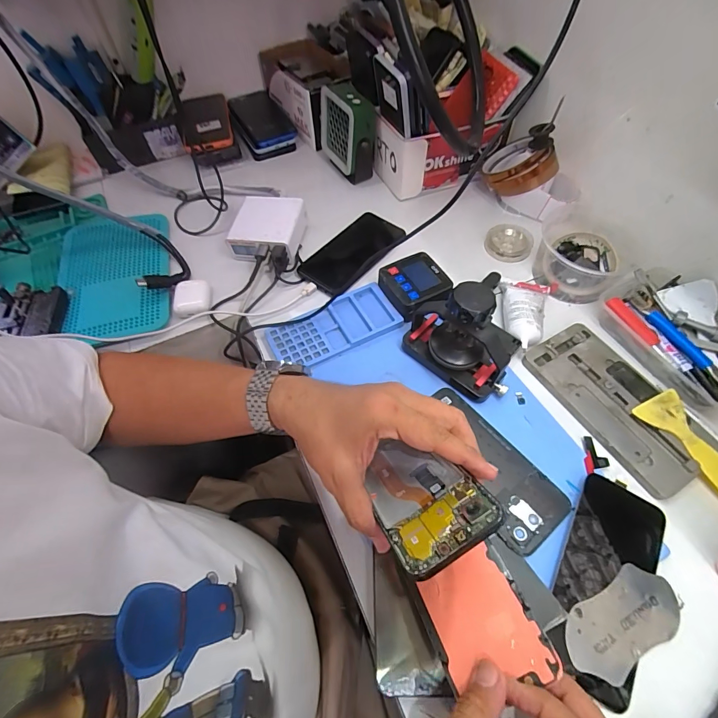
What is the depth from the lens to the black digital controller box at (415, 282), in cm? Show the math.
Edges: (388, 300), (441, 268)
Real size parallel to the image plane ~ 7.4 cm
Size in pixels = sqrt((441 - 388)**2 + (300 - 268)**2) = 62 px
Focal length ~ 390 px
Distance = focal length * real size / size in pixels = 390 * 7.4 / 62 = 46.5 cm
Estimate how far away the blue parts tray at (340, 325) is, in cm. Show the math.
Edges: (265, 359), (391, 304)
Real size parallel to the image plane ~ 16.0 cm
Size in pixels = sqrt((391 - 265)**2 + (359 - 304)**2) = 137 px
Distance = focal length * real size / size in pixels = 390 * 16.0 / 137 = 45.5 cm
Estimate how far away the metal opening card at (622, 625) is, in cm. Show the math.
Edges: (574, 667), (667, 581)
Real size parallel to the image plane ~ 9.8 cm
Size in pixels = sqrt((667 - 574)**2 + (667 - 581)**2) = 127 px
Distance = focal length * real size / size in pixels = 390 * 9.8 / 127 = 30.1 cm
